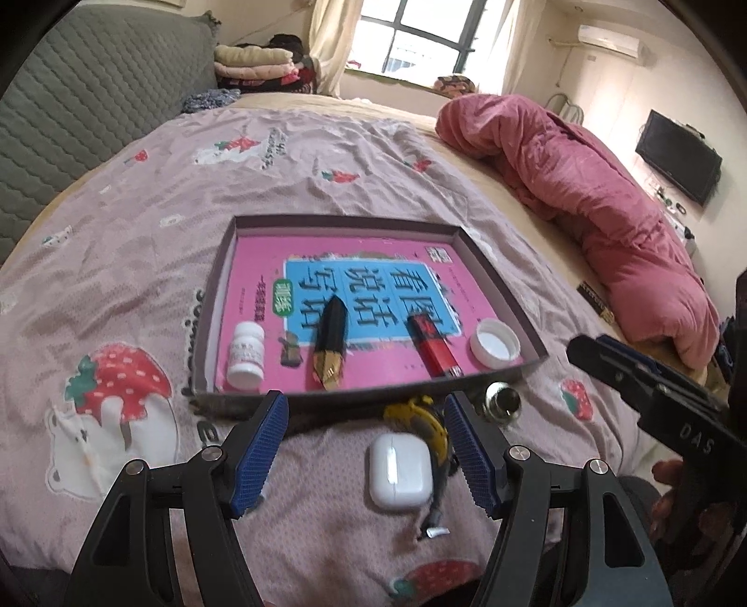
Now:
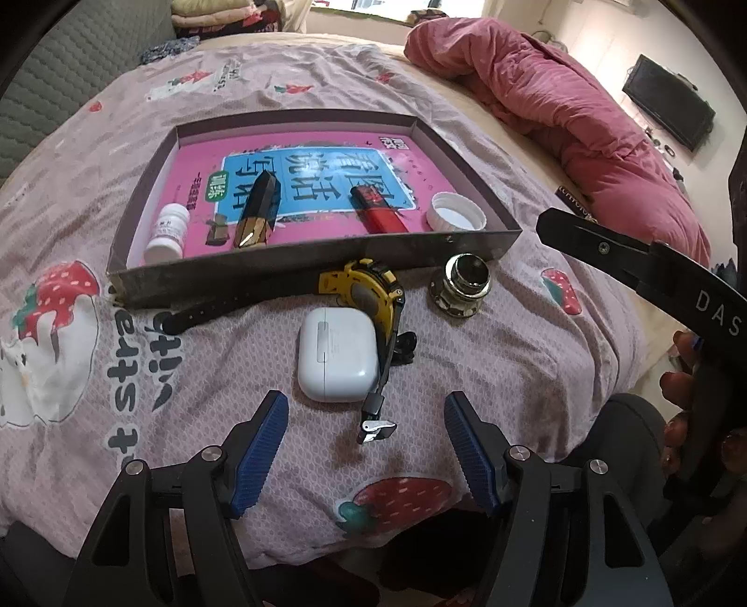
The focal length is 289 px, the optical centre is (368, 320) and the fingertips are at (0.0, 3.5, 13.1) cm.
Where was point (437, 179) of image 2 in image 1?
[478, 299]
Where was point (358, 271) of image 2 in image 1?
[420, 407]
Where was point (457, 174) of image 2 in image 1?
[495, 294]
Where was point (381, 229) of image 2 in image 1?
[435, 363]
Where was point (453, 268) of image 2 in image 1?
[493, 399]
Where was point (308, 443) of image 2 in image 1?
[374, 537]
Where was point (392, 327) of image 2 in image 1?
[447, 456]
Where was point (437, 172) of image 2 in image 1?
[478, 290]
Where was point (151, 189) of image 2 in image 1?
[217, 290]
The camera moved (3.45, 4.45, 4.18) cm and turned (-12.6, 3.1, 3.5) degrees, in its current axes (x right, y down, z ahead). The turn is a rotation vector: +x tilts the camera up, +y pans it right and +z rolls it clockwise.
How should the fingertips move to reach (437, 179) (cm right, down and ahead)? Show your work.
Match in image 1: (478, 299)
Lens distortion: too large to triangulate
Estimated depth ≈ 27.2 cm
Right of the camera ≈ 7.2 cm
Down from the camera ≈ -14.8 cm
From the fingertips = (right, down, depth) − fingertips = (7.2, -14.8, 27.2) − (0.0, 3.5, 13.1) = (7.2, -18.3, 14.1) cm
Is that point where the fingertips would close? no
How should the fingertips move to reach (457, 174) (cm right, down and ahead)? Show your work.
Match in image 1: (495, 294)
Lens distortion: too large to triangulate
Estimated depth ≈ 26.5 cm
Right of the camera ≈ 9.3 cm
Down from the camera ≈ -15.3 cm
From the fingertips = (right, down, depth) − fingertips = (9.3, -15.3, 26.5) − (0.0, 3.5, 13.1) = (9.3, -18.8, 13.4) cm
Is that point where the fingertips would close? no
